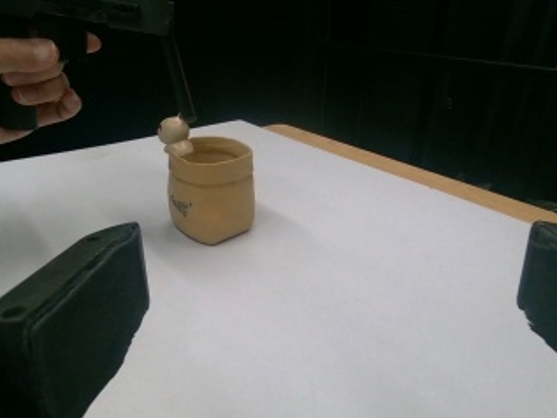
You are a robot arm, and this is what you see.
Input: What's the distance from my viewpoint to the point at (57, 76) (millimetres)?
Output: About 302 mm.
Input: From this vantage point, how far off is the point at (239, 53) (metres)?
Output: About 1.294 m.
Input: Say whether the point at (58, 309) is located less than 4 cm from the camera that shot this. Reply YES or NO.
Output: NO.
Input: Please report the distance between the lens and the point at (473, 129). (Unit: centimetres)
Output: About 184.6 cm.
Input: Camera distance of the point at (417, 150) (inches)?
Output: About 61.2 in.
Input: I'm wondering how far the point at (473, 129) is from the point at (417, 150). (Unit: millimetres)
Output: About 513 mm.
